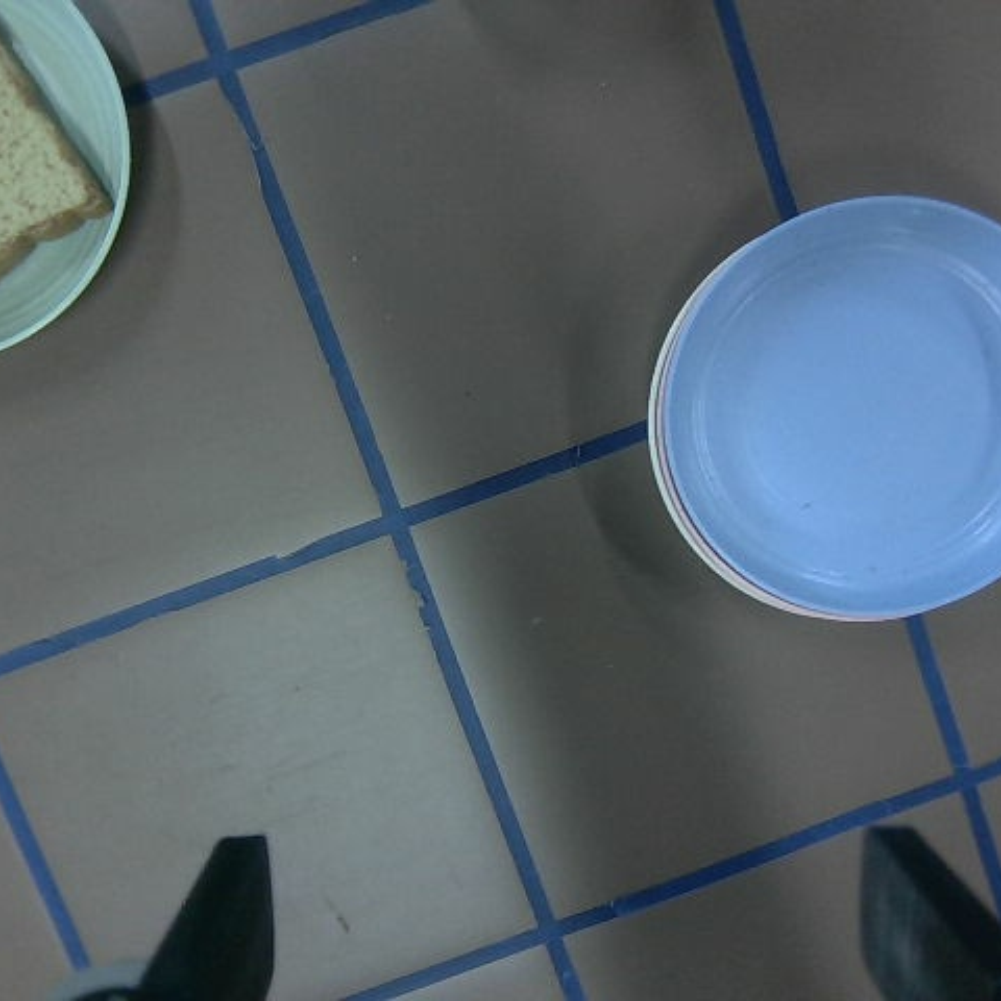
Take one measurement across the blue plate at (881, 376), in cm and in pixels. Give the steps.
Actual span ≈ 20.2 cm
Opposite edges: (803, 215), (957, 598)
Apparent span = √((957 − 803)² + (598 − 215)²) = 413 px
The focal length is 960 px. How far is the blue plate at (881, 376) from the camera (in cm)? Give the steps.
Depth = focal length × actual span ÷ apparent span = 960 × 20.2 ÷ 413 = 47.0 cm
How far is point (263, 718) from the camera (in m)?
0.51
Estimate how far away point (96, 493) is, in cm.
49.3
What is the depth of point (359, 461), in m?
0.49
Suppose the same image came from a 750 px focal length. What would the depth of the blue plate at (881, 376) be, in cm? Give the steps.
Depth = focal length × actual span ÷ apparent span = 750 × 20.2 ÷ 413 = 36.7 cm
